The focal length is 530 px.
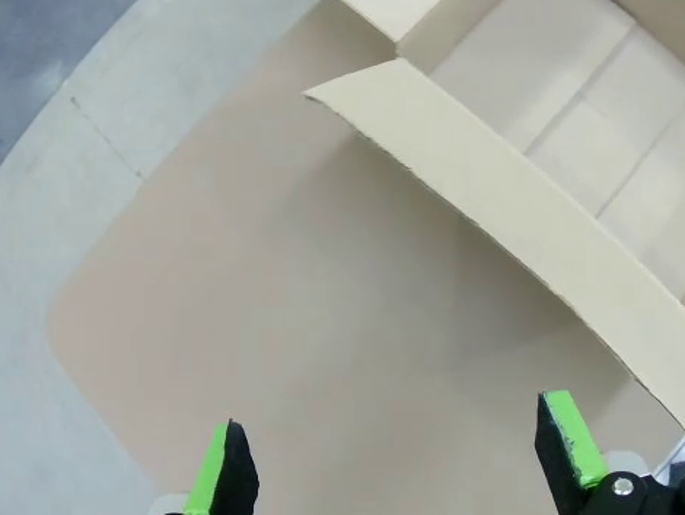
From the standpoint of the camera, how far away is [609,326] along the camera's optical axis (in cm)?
28.8

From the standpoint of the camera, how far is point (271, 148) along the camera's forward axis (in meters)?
0.522

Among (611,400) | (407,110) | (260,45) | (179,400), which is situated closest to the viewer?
(407,110)

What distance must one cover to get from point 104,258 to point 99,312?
60 millimetres

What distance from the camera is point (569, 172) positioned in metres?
0.473

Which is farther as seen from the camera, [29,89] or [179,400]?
[29,89]

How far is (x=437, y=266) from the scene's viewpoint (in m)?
0.488

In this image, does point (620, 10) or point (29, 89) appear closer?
point (620, 10)

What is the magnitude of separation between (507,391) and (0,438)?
6.031ft

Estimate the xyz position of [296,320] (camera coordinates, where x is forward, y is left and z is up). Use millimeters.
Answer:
(505, 44, -60)

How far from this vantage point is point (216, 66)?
1.505m

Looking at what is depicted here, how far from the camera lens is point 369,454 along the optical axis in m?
0.483

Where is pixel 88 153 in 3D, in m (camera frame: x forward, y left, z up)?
(1.557, 0.825, 0.337)

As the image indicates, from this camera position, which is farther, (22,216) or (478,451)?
(22,216)

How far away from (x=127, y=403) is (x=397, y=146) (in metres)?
0.412

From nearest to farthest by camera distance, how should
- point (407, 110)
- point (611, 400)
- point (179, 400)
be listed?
point (407, 110) → point (611, 400) → point (179, 400)

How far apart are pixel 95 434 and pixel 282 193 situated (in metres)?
1.355

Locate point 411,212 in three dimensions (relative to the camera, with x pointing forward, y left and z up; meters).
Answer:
(0.496, -0.065, 0.043)

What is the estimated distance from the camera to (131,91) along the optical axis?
1549 mm

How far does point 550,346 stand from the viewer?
1.529 feet

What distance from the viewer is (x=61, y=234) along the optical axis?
61.05 inches

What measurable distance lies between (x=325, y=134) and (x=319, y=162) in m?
0.029

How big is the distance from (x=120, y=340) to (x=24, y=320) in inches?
52.29
